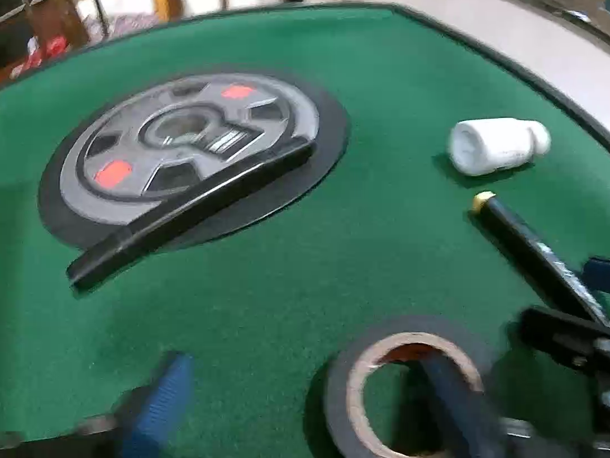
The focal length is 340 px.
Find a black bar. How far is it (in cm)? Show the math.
Location: (192, 217)
Opposite edges: (181, 191), (200, 223)
Span in the image = sqrt((200 - 181)^2 + (223 - 191)^2) = 37 px
Actual span: about 1.9 cm
Depth = focal length * actual span / span in the image = 340 * 1.9 / 37 = 17.5 cm
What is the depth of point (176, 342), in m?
0.135
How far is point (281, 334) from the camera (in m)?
0.139
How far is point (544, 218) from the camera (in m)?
0.185
